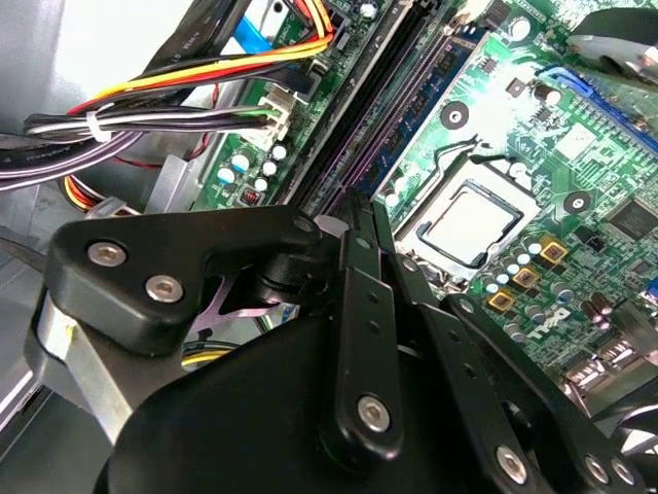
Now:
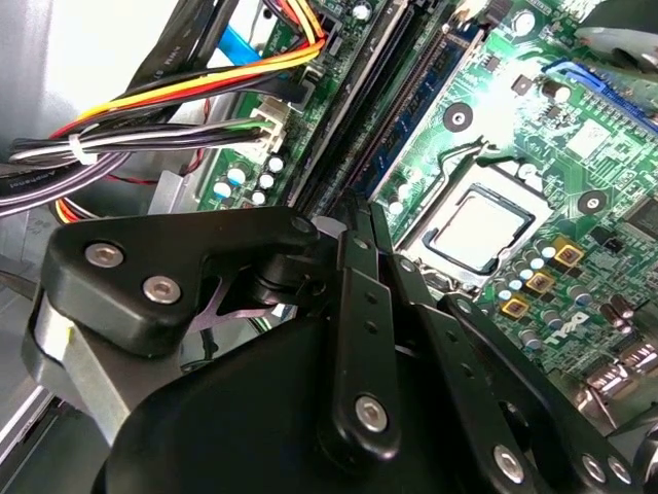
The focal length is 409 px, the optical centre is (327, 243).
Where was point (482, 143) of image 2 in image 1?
[476, 141]
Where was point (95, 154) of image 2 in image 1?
[109, 132]
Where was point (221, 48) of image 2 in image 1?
[236, 37]
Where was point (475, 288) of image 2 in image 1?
[464, 281]
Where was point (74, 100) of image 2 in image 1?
[82, 83]
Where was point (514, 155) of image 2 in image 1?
[506, 154]
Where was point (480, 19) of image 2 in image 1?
[480, 22]
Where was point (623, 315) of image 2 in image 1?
[602, 312]
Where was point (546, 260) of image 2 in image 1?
[532, 256]
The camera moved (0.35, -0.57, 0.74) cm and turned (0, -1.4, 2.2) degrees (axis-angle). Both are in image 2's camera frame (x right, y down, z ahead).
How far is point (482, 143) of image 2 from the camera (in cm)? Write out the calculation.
Match in image 1: (476, 141)
Lens distortion: small
With the camera's turn undone = (476, 141) rotated by (0, 1.4, -2.2) degrees = (483, 134)
Disparity in y = 134 − 143 = -9 px, too small to triangulate
Depth ≈ 17.2 cm
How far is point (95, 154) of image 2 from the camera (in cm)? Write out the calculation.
Match in image 1: (109, 132)
Lens distortion: small
With the camera's turn undone = (109, 132) rotated by (0, 1.4, -2.2) degrees = (118, 142)
Disparity in x = 118 − 95 = 23 px
Pixels from centre = 118 − 327 = -209 px
Depth = (focal length × move right − pixels from centre × move ahead) ÷ disparity = (409 × 0.35 − (-209) × 0.74) ÷ 23 = (143.15 − (-154.66)) ÷ 23 = 297.81 ÷ 23 = 12.9 cm
